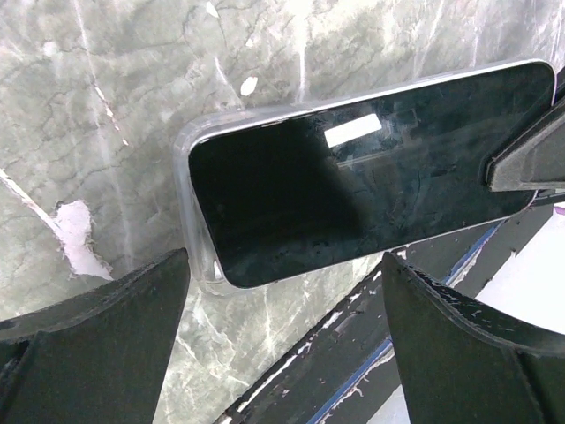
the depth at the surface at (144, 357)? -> about 0.108 meters
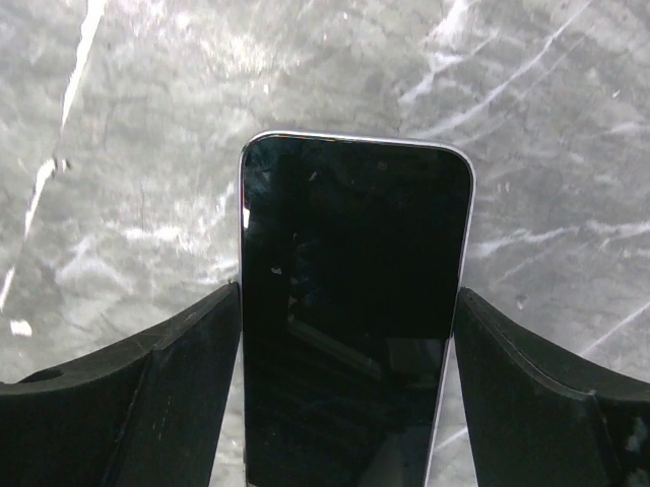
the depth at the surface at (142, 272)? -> about 0.156 meters
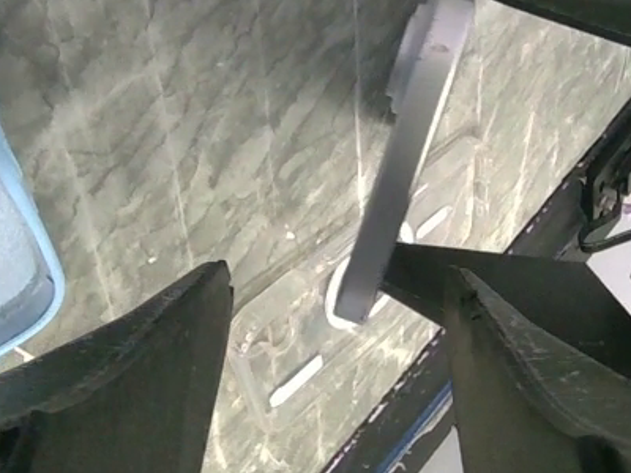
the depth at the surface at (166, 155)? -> about 0.198 meters
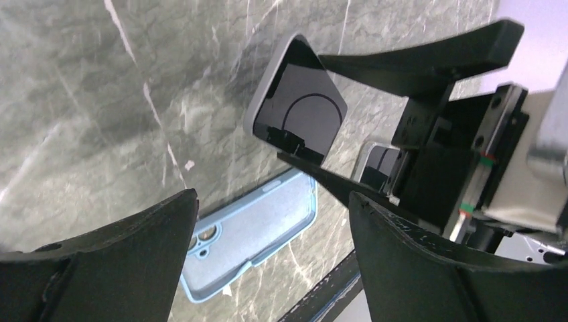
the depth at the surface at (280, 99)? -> about 0.192 meters
